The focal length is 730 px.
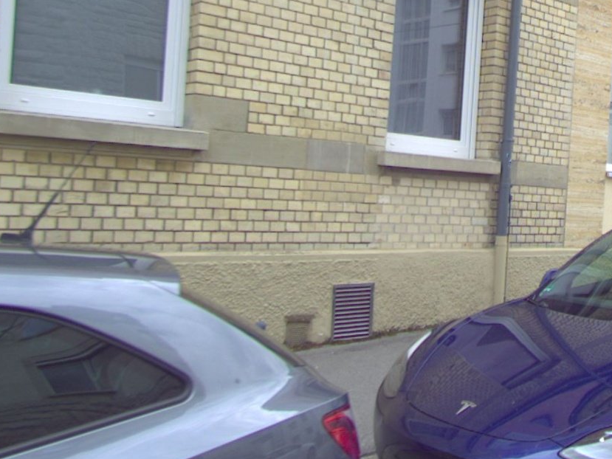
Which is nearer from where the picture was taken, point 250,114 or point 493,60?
point 250,114

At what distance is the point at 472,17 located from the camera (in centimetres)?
684

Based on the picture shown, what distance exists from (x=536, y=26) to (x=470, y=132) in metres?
1.25

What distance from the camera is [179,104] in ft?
18.2

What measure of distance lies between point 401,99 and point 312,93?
3.78 feet

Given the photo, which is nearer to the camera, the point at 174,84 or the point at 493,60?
the point at 174,84

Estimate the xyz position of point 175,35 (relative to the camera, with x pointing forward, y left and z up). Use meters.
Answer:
(5.52, 0.92, 1.35)

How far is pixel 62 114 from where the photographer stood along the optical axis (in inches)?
205

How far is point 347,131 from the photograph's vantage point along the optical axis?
5996 millimetres

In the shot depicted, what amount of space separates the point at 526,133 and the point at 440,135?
946mm

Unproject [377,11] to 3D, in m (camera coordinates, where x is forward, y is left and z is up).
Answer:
(6.01, -0.59, 1.74)

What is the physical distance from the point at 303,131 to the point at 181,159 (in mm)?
978

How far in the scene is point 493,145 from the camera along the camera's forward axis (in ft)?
22.2

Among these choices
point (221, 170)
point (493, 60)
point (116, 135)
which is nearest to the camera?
point (116, 135)

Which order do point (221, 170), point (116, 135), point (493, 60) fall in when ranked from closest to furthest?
point (116, 135) → point (221, 170) → point (493, 60)

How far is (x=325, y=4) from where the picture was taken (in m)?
5.80

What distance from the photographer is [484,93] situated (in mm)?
6829

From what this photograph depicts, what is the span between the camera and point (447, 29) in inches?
269

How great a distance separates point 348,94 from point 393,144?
30.0 inches

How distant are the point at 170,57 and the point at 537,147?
3.64m

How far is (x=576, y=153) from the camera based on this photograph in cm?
735

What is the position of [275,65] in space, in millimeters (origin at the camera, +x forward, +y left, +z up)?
(5635, 217, 1195)

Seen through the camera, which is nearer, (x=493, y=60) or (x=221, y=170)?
(x=221, y=170)
